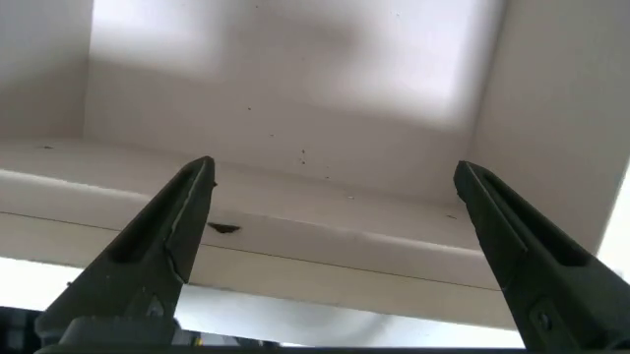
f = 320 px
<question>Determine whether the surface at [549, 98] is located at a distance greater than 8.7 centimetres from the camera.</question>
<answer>Yes</answer>
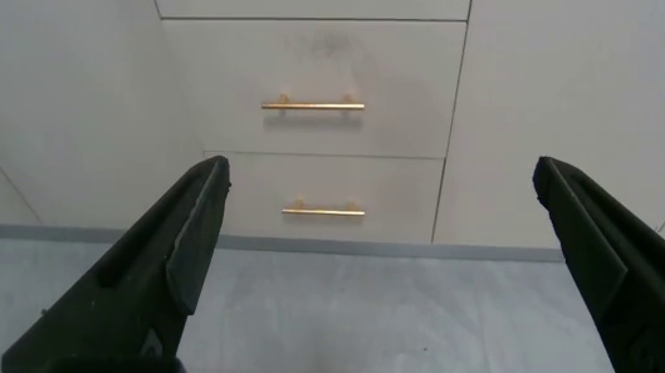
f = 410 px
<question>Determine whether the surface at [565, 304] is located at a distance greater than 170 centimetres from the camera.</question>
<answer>No</answer>
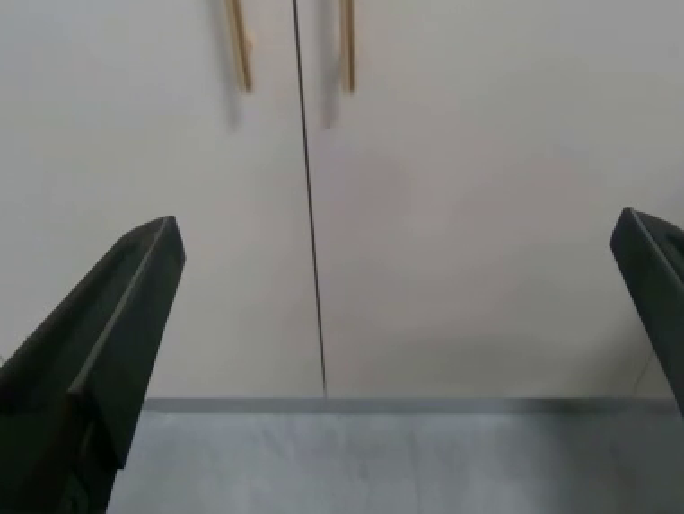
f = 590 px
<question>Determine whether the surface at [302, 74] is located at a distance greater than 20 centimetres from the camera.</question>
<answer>Yes</answer>
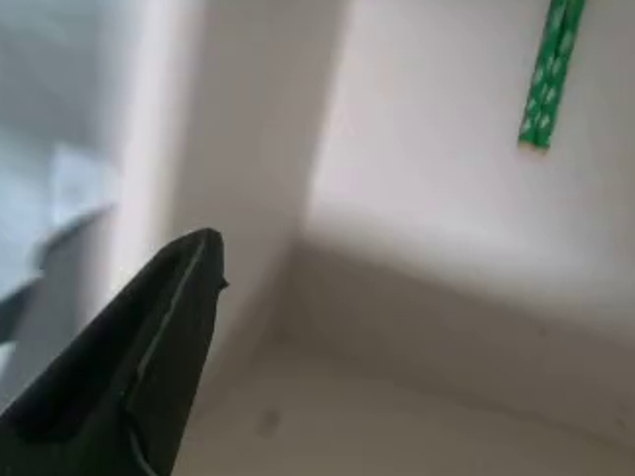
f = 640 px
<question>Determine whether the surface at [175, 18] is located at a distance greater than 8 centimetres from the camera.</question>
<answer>Yes</answer>
